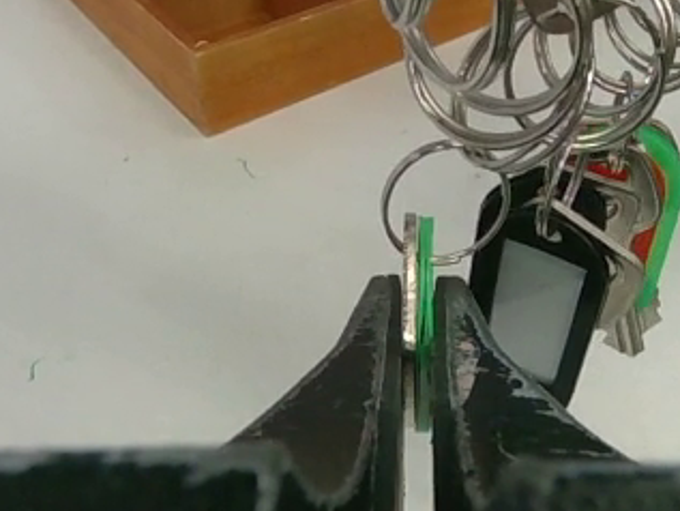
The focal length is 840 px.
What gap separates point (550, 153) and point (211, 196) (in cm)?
28.6

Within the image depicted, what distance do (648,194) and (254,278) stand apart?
23.5 centimetres

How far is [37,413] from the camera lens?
1.040 feet

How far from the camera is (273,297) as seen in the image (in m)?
0.352

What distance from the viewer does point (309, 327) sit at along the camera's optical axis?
340mm

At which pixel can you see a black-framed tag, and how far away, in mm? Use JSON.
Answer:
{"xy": [541, 295], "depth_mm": 144}

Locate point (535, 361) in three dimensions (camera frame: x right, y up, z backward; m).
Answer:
(0.035, -0.019, -0.150)

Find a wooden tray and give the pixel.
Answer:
(249,13)

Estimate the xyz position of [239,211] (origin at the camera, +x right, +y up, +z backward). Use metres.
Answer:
(-0.045, 0.021, -0.389)

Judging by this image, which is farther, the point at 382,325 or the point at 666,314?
the point at 666,314

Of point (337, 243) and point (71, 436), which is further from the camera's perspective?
point (337, 243)

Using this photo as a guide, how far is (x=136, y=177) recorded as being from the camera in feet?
1.342

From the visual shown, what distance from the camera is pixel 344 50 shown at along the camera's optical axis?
445 millimetres

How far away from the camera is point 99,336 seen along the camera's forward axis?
34.1cm

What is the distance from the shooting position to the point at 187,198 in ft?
1.300

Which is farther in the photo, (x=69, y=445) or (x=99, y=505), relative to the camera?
(x=69, y=445)

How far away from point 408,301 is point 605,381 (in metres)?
0.210

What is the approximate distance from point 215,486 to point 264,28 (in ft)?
1.294

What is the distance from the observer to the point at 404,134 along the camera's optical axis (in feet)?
1.406
